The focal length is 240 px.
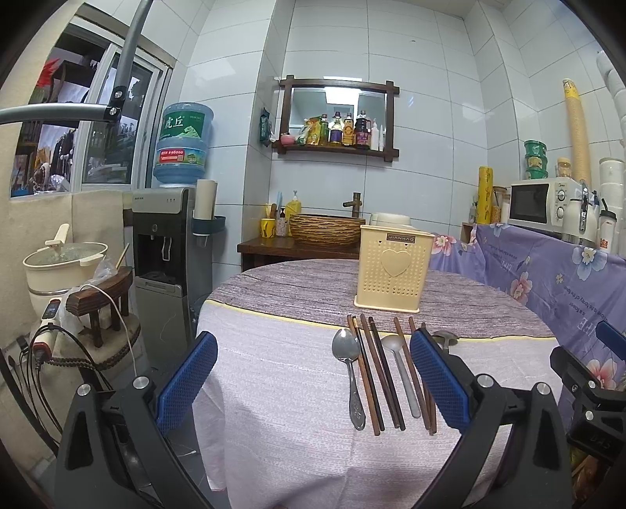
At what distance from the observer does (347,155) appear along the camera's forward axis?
135.2 centimetres

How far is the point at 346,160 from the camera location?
1.359 meters

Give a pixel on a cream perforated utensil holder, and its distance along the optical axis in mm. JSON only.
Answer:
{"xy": [393, 271], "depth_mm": 422}

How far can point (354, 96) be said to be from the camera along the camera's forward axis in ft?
4.129

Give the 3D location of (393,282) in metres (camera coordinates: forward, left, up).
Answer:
(0.428, -0.148, -0.036)

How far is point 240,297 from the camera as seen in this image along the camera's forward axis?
1.488 ft

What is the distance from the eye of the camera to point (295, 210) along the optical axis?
1.381m

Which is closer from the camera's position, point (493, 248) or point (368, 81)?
point (493, 248)

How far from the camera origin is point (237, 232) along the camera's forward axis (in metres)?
1.112

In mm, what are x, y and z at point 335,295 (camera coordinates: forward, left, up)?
(505, -47, -69)

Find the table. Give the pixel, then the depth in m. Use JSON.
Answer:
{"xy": [274, 392], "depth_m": 0.220}

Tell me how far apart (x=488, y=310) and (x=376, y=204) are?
107.2 cm

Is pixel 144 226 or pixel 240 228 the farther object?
pixel 240 228

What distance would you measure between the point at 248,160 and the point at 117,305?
0.883 meters

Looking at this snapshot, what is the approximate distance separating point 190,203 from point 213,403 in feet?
2.874

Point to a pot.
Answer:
[63,266]

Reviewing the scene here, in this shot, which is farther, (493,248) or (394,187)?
(394,187)

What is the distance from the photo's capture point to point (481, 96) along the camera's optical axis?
1110 millimetres

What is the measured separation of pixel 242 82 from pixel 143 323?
1.330m

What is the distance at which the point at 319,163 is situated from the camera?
138.1cm

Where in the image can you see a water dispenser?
[166, 251]
